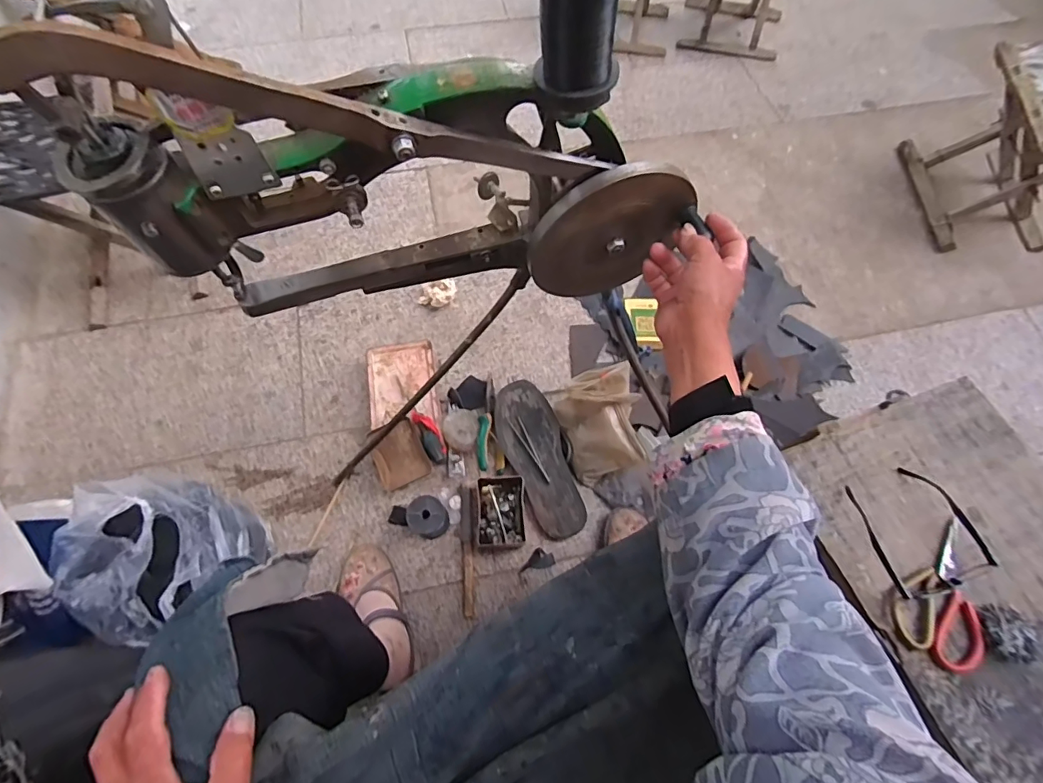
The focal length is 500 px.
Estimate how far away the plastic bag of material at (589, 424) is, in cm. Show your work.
Edges: (584, 372), (620, 471)
True span across the line of sight ≈ 18.1 cm
Span in the image = √((620 - 584)² + (471 - 372)²) = 105 px
Depth = focal length × true span / span in the image = 500 × 18.1 / 105 = 86.2 cm
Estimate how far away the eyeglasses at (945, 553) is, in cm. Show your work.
Edges: (895, 469), (959, 585)
True span across the line of sight ≈ 16.5 cm
Span in the image = √((959 - 895)² + (585 - 469)²) = 132 px
Depth = focal length × true span / span in the image = 500 × 16.5 / 132 = 62.5 cm
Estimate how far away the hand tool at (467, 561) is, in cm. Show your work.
Edges: (466, 486), (468, 620)
True span across the line of sight ≈ 22.9 cm
Span in the image = √((468 - 466)² + (620 - 486)²) = 134 px
Depth = focal length × true span / span in the image = 500 × 22.9 / 134 = 85.4 cm
